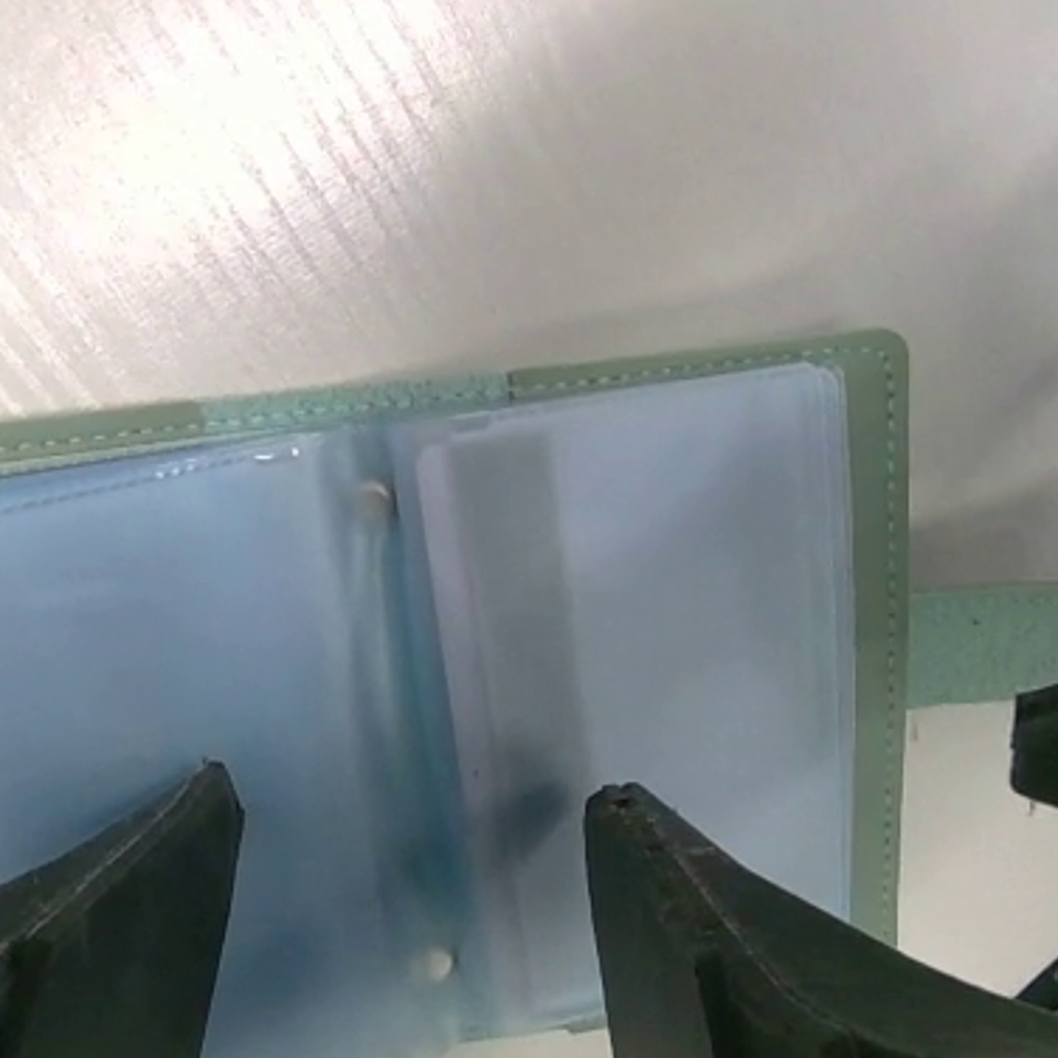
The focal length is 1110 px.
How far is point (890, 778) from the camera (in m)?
0.20
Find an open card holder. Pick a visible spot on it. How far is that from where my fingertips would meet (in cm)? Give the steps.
Where the fingertips would meet: at (393, 811), depth ≈ 14.9 cm
Open card holder: at (659, 603), depth ≈ 16.3 cm
Forward = object depth - fingertip depth = 16.3 - 14.9 = 1.4 cm
Right of the fingertips ≈ 3.9 cm
Down from the fingertips ≈ -2.9 cm
Total distance = sqrt(forward^2 + right^2 + down^2) = sqrt(1.4^2 + 3.9^2 + (-2.9)^2) = 5.1 cm
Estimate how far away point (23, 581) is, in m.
0.14
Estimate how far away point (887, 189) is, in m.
0.17
